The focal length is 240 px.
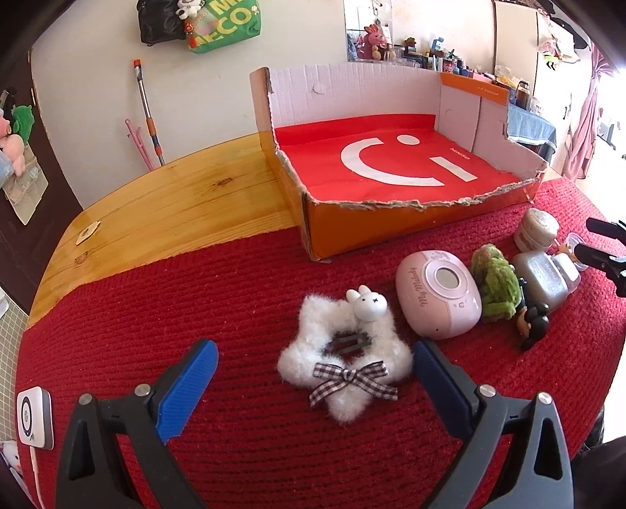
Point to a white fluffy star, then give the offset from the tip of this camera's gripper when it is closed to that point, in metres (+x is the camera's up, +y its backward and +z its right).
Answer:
[344,364], offset (-0.007, 0.029, 0.014)

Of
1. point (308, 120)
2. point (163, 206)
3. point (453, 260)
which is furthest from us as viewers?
point (308, 120)

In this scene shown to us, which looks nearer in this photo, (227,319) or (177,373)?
(177,373)

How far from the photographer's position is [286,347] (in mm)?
119

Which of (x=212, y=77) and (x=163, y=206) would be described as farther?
(x=212, y=77)

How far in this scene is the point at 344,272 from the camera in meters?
0.14

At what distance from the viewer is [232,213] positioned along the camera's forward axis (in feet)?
0.67

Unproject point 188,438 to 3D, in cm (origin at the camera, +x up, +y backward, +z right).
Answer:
(-8.5, -8.8, -6.4)

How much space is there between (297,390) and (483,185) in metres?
0.25

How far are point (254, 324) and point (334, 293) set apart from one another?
48 mm

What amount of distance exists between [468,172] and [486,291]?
179mm

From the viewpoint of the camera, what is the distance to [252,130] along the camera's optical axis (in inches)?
42.70

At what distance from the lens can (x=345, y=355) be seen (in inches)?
4.16

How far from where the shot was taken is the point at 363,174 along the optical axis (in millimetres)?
216

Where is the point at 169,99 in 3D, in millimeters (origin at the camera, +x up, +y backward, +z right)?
(836, -779, -695)

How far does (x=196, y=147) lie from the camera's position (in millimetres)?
1031

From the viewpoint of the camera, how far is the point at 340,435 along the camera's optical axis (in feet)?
0.29

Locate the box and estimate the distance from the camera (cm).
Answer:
(391,172), 21.5 cm

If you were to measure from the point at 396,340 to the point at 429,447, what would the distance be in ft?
0.18
